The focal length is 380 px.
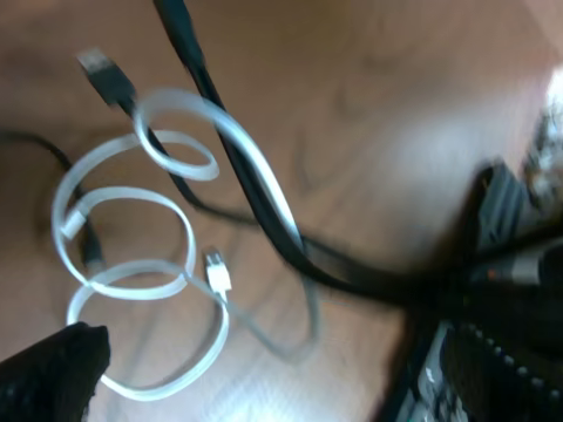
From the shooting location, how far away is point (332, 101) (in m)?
0.366

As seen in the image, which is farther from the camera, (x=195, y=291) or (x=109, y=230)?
(x=195, y=291)

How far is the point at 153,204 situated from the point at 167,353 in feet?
0.326

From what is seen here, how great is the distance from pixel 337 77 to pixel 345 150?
75 millimetres

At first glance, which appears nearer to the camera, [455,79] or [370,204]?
[370,204]

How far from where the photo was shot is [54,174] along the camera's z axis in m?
0.234

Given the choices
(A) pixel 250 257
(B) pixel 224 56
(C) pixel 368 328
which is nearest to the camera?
(A) pixel 250 257

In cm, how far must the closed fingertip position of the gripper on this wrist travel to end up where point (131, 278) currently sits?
17.8

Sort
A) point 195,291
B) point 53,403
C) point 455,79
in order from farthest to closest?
point 455,79, point 195,291, point 53,403

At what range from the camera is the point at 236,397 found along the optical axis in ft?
0.866

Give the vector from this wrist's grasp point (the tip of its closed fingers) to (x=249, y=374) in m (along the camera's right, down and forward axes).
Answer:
(-0.022, 0.083, 0.177)

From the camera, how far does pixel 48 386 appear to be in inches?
3.02

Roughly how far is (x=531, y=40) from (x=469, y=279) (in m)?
0.488

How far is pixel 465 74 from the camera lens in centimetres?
49.5

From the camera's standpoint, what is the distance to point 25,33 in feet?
0.790

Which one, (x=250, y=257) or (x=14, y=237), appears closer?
(x=14, y=237)

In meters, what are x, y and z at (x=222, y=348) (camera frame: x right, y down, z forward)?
(-0.042, 0.097, 0.266)

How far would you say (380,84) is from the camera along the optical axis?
406mm

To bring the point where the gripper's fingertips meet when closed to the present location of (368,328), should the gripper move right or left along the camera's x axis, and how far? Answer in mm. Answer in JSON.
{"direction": "right", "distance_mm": 78}

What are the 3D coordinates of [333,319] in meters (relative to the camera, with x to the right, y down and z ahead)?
(0.043, 0.090, 0.318)

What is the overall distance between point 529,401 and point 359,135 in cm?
32.5

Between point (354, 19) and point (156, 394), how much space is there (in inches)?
15.54

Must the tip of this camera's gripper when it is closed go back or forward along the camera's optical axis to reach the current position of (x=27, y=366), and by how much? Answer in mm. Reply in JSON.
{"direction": "back", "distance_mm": 24}

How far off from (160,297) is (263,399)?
10.6cm

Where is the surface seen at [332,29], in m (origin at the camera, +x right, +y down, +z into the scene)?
(0.051, -0.183, 0.385)

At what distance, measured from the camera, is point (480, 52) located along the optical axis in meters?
0.526

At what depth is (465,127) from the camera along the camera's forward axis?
470mm
